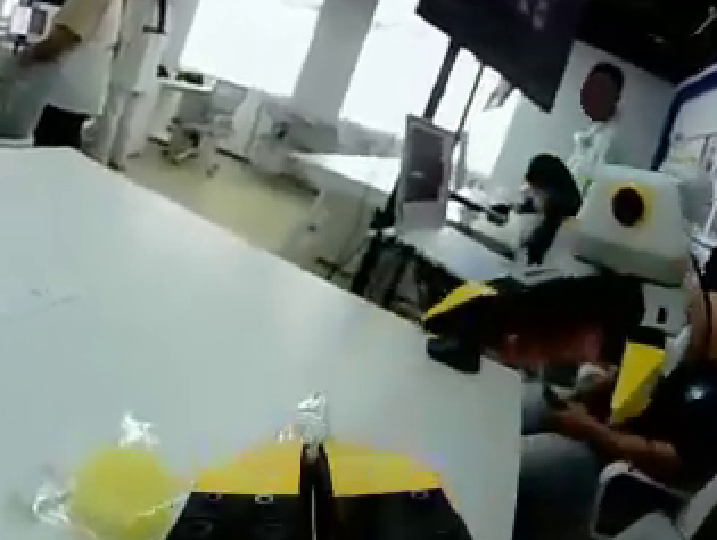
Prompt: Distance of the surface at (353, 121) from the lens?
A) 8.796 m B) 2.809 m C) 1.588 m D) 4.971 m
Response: D) 4.971 m

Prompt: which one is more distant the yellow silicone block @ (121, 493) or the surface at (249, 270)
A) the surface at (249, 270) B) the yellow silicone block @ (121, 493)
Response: A) the surface at (249, 270)

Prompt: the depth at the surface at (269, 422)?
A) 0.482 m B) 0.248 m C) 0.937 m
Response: A) 0.482 m

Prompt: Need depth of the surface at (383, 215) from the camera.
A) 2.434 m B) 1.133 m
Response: B) 1.133 m

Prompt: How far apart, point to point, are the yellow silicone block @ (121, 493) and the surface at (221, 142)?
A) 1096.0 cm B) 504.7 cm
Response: B) 504.7 cm

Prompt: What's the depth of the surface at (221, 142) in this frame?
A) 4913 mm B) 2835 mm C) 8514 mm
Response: A) 4913 mm

